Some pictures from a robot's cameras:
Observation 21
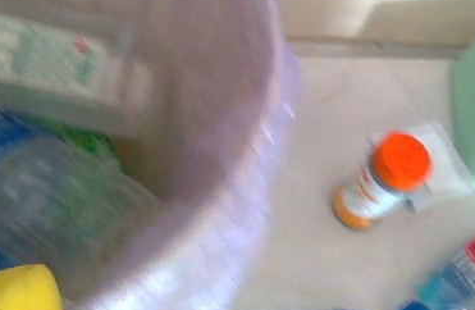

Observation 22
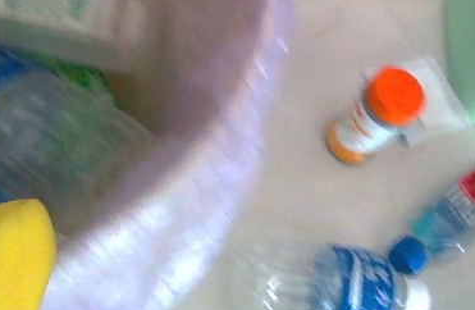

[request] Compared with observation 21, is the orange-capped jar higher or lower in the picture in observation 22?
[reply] higher
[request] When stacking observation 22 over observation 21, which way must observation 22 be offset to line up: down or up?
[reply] down
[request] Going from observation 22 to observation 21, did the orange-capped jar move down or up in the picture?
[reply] down
